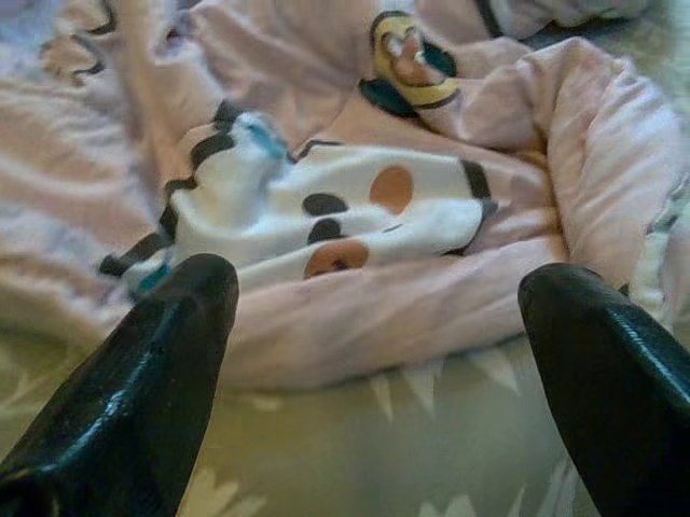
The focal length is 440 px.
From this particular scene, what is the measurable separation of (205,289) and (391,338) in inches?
5.18

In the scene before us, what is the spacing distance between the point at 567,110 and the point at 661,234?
0.328ft

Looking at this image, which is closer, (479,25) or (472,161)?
(472,161)

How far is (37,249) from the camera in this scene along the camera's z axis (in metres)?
0.175

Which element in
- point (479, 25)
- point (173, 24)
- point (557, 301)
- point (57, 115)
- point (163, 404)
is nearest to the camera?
point (163, 404)

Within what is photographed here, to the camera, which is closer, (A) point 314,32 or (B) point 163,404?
(B) point 163,404

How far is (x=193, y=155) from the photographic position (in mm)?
230

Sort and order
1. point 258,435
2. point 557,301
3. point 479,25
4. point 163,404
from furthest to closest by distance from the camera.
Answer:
point 479,25, point 258,435, point 557,301, point 163,404

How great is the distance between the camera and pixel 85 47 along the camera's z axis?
0.249m

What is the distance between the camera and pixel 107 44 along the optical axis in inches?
9.78

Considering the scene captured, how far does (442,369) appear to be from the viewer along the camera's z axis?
0.698 feet

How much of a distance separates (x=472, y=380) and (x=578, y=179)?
0.116m

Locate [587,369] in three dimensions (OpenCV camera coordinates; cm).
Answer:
(4.0, 2.0, 7.4)

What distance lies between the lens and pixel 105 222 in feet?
0.668

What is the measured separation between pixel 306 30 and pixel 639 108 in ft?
0.648

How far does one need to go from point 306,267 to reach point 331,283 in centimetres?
1.4

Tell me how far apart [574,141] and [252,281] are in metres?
0.185

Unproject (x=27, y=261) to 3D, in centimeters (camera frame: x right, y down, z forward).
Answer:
(-12.6, 0.4, 17.1)

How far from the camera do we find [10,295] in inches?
6.58

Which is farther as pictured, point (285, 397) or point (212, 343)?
point (285, 397)

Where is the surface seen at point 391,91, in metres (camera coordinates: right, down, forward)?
(0.027, -0.104, 0.285)

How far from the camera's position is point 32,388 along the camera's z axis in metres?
0.192

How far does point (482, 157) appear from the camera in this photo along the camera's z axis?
0.260 meters
